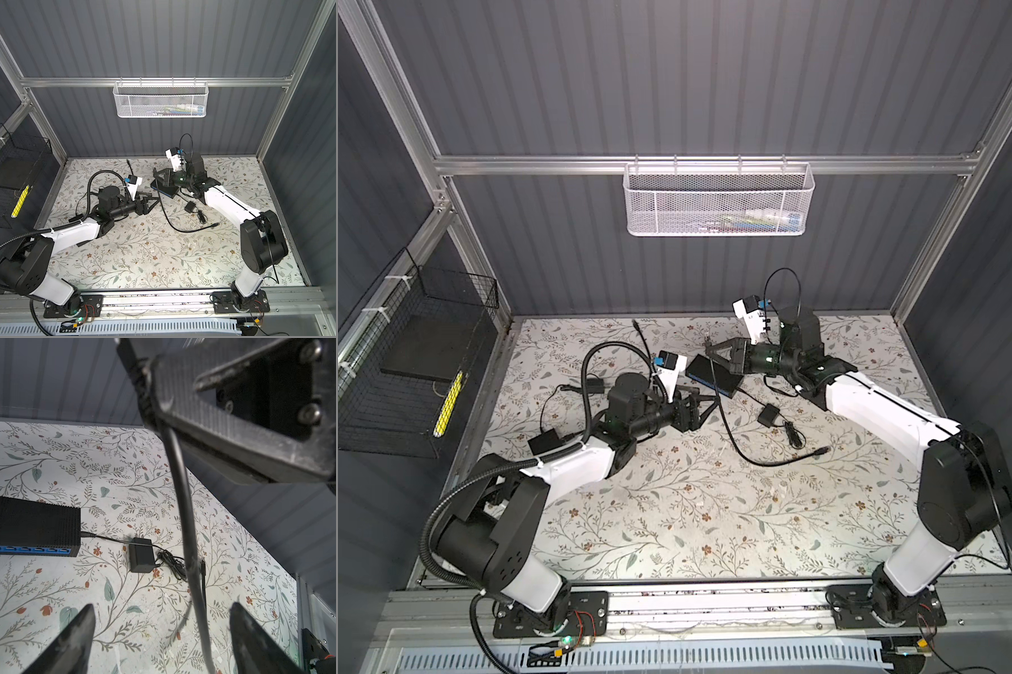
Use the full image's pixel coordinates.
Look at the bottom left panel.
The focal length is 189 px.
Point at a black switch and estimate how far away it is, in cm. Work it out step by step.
Pixel: (10, 518)
Endpoints: (10, 554), (11, 497)
Span in the image = √((11 − 10)² + (554 − 497)²) = 57 px
True span ≈ 6.9 cm
Distance from the camera = focal length × true span ÷ span in the image = 189 × 6.9 ÷ 57 = 22.9 cm
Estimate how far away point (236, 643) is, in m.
0.09
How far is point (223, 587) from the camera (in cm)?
40.0
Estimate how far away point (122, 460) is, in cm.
49.6
